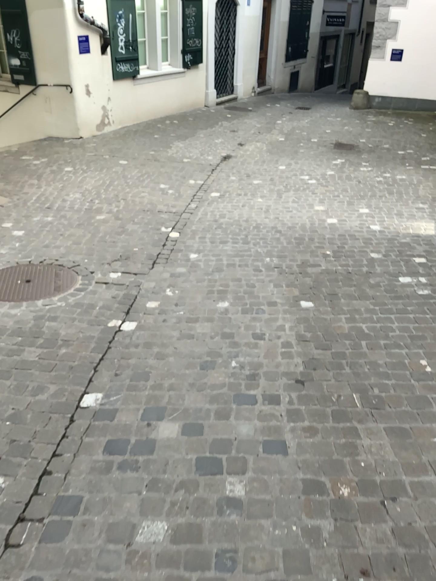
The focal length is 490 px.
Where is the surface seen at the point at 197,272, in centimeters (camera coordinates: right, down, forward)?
(-16, -9, 387)

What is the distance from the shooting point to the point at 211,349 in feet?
9.22

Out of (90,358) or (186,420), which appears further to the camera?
(90,358)

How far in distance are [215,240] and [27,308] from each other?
6.12ft

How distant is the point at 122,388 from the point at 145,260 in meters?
1.76

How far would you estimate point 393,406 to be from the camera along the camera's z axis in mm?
2285

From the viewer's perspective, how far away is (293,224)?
485cm

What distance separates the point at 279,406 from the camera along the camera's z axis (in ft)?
7.56

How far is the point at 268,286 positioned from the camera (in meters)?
3.62

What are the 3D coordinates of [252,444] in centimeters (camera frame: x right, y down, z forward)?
(15, 68, 206)

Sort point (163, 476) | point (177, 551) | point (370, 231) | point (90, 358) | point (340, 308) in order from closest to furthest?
point (177, 551) → point (163, 476) → point (90, 358) → point (340, 308) → point (370, 231)

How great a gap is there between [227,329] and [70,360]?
3.12 feet

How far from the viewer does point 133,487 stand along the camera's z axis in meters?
1.86

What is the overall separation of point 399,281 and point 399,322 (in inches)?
25.8

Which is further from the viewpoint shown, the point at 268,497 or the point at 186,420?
the point at 186,420

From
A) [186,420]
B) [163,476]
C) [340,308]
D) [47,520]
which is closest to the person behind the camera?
[47,520]

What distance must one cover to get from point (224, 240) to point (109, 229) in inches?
46.2

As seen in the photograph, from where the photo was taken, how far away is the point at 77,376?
2.55m

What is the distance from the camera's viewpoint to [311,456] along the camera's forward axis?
199 centimetres

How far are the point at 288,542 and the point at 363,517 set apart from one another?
293 mm

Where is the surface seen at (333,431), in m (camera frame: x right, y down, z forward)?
(0.51, 0.64, 2.13)

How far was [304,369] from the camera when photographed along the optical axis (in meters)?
2.59
